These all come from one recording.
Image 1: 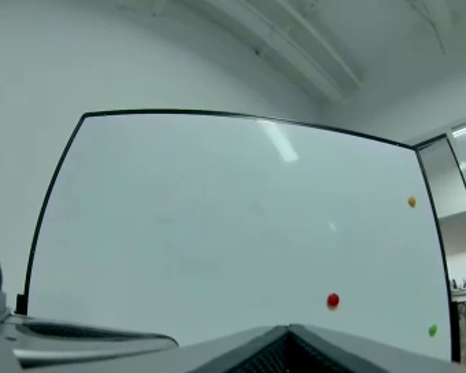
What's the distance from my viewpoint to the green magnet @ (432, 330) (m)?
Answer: Roughly 0.299m from the viewpoint.
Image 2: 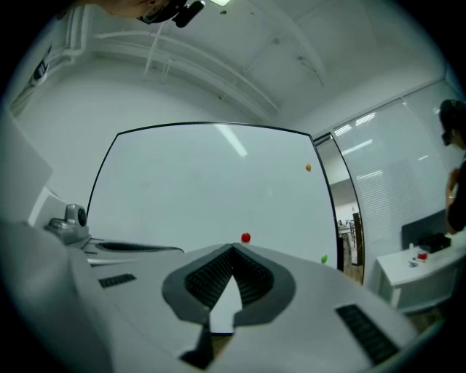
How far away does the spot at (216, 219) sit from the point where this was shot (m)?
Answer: Somewhere near 0.343m.
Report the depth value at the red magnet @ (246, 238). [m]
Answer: Around 0.328m.
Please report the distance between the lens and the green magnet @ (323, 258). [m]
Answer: It's about 0.311m away.
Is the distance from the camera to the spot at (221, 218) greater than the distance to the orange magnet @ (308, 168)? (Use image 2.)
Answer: Nope.
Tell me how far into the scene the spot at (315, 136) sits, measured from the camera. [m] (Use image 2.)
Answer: About 1.356m from the camera.
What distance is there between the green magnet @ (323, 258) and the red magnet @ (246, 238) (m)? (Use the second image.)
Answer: My estimate is 0.334m.
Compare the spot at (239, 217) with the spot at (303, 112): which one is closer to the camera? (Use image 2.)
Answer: Looks like the spot at (239, 217).
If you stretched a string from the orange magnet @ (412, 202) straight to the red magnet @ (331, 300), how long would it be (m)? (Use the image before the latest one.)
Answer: That's roughly 0.425m.
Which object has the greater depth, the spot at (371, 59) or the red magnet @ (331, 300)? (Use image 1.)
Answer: The more distant is the spot at (371, 59).
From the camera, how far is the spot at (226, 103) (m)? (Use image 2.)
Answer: 1.938m, roughly.
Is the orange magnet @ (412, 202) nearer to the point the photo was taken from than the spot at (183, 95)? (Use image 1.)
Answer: Yep.
